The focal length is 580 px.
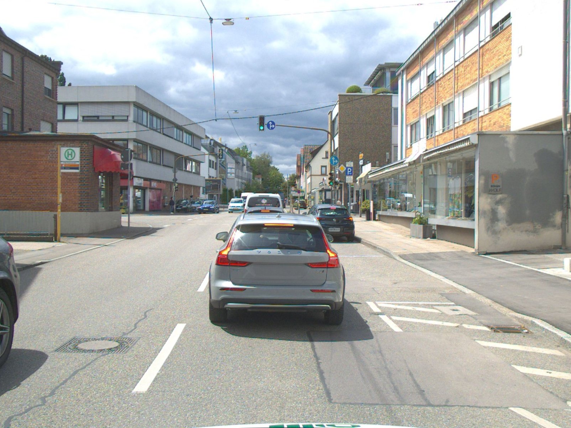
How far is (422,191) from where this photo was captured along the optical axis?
94.6 feet

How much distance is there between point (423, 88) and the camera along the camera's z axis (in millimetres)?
33837

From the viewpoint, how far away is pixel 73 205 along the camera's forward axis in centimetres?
2561

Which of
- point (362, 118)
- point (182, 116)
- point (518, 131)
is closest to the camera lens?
point (518, 131)

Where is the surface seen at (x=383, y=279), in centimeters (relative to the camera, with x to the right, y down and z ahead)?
(218, 139, 1279)

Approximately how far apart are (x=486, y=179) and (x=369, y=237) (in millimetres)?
7647

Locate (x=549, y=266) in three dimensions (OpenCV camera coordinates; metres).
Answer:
(6.29, 1.19, 13.73)

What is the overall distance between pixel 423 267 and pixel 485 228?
3.20 meters

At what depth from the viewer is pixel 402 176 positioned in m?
34.8

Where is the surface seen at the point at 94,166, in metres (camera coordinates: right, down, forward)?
(-8.69, -2.05, 26.15)

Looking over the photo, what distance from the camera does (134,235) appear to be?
25771 millimetres

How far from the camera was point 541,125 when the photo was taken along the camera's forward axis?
1919 cm

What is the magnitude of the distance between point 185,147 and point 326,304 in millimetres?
73266

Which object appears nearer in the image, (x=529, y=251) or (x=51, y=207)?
(x=529, y=251)

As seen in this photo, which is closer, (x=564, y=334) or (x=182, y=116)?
(x=564, y=334)

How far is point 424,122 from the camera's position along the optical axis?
33.9m

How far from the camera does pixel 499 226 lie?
16886mm

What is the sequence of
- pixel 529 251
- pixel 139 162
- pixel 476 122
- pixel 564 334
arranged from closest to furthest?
pixel 564 334 → pixel 529 251 → pixel 476 122 → pixel 139 162

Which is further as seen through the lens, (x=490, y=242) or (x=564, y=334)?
(x=490, y=242)

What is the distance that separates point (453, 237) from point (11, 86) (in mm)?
25468

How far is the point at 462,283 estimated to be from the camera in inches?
477

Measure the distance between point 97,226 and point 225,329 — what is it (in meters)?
20.7

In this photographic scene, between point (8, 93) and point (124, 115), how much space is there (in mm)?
27310
